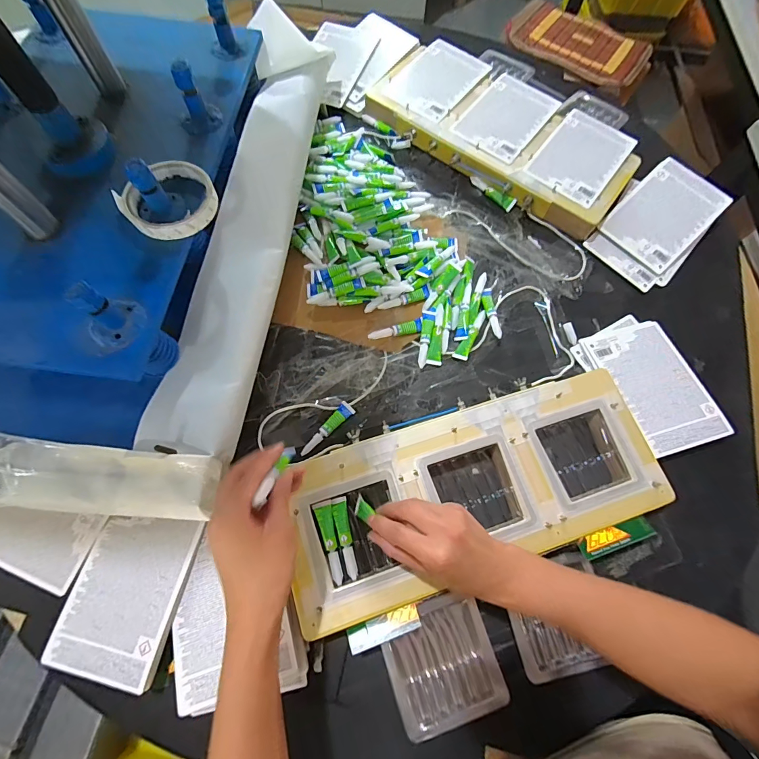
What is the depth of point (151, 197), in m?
0.383
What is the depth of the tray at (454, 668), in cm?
37.7
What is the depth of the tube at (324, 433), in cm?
46.7
